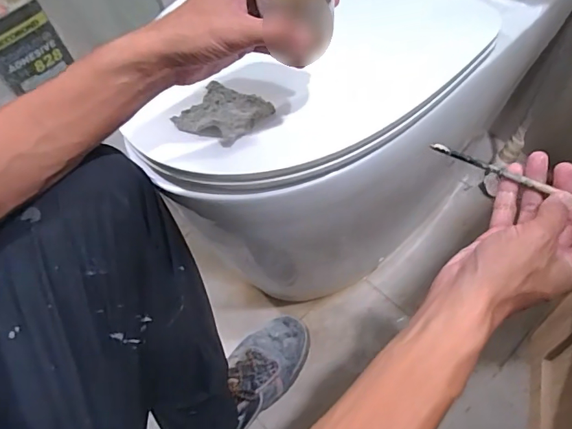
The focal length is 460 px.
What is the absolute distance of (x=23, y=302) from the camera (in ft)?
1.257

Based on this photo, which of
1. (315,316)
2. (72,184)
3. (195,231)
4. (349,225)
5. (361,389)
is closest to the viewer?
(361,389)

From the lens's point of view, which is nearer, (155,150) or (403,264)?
(155,150)

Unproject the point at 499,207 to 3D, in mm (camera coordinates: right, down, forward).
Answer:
(181, -6, 377)

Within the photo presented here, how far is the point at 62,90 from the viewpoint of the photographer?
0.370 metres

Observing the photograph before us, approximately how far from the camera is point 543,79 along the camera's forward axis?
2.646ft

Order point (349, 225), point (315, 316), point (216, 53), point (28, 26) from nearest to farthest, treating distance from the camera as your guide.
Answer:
point (216, 53) → point (349, 225) → point (315, 316) → point (28, 26)

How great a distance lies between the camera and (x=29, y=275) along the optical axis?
39.3 centimetres

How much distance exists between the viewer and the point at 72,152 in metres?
0.389

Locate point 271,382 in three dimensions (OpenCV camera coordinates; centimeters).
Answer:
(-2.1, 25.9, 71.3)

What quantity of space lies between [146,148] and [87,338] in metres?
0.194

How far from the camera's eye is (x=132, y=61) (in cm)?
36.9

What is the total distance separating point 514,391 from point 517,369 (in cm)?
3.7

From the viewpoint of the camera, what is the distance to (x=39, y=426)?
0.351 m

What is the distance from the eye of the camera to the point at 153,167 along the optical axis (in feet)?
1.609

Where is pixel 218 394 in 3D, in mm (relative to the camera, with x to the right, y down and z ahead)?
(-85, 231, 595)

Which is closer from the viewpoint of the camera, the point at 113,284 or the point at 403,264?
the point at 113,284

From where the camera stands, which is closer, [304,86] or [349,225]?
[304,86]

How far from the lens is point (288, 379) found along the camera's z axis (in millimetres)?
735

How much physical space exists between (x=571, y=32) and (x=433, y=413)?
72.5 centimetres

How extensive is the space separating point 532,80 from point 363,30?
42.5 centimetres

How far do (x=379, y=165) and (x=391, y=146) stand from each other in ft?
0.084
